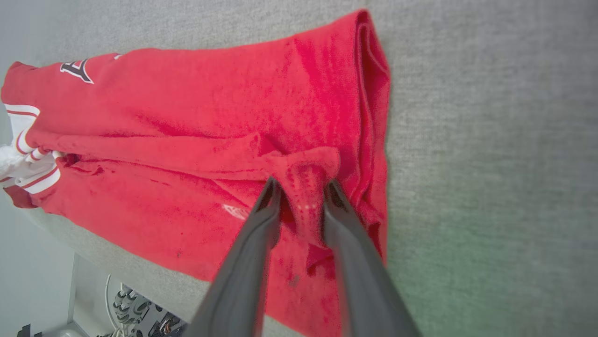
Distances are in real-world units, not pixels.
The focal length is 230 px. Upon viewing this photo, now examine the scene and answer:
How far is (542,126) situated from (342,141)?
0.069m

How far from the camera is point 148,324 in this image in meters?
0.521

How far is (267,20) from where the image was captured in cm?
11.8

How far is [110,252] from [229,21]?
0.755 feet

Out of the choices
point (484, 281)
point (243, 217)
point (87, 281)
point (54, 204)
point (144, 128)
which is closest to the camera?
point (484, 281)

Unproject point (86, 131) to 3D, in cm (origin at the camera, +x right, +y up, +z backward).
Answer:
(-17.1, 2.7, -17.8)

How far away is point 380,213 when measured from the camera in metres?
0.094

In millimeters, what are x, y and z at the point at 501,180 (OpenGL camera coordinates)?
(73, -6, -79)

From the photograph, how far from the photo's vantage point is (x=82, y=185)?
0.191 meters

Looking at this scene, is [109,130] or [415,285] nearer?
[415,285]

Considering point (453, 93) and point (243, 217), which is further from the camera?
point (243, 217)

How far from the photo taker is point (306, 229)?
8.8 cm

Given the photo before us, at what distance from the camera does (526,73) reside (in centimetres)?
7.6

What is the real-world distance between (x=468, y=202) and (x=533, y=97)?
0.141ft

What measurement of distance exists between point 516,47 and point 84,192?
11.50 inches

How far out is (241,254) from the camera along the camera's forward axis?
6.6 cm

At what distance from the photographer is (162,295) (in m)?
0.177

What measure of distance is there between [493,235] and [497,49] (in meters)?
0.068

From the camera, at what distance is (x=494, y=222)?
0.080m

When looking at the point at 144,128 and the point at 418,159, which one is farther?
the point at 144,128

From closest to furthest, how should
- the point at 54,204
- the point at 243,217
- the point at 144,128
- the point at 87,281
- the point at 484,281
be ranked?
the point at 484,281 < the point at 243,217 < the point at 144,128 < the point at 54,204 < the point at 87,281

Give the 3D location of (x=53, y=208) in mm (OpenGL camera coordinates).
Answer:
(-258, -46, -226)

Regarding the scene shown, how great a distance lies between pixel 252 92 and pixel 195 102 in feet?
0.123
